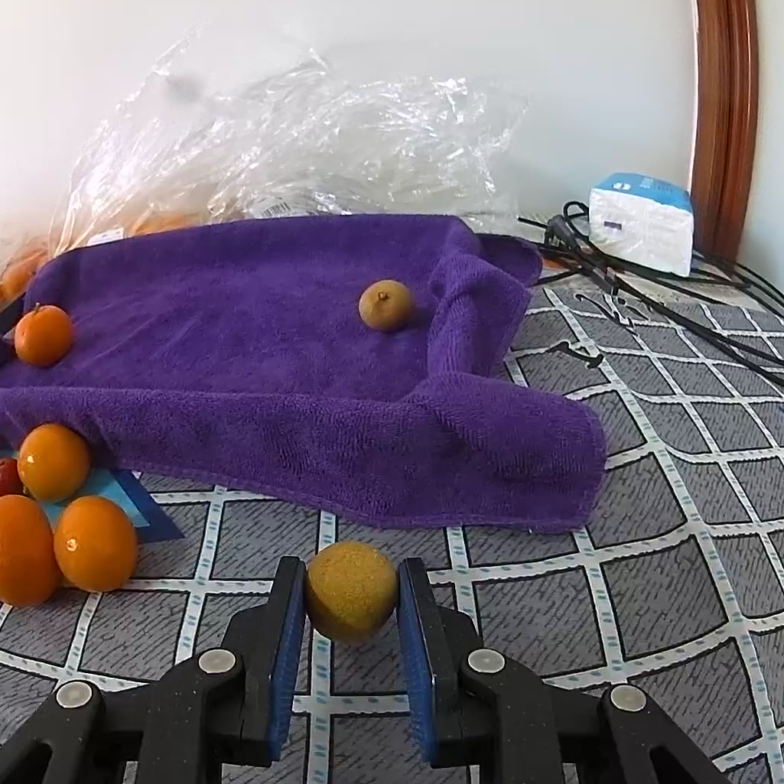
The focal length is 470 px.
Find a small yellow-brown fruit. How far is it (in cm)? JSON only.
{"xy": [352, 578], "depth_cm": 10.5}
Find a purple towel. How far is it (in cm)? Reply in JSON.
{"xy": [225, 357], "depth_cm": 23.7}
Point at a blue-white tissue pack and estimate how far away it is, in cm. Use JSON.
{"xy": [641, 219], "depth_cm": 28.1}
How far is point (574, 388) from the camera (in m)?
0.191
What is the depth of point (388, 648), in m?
0.127
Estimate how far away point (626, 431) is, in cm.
16.6
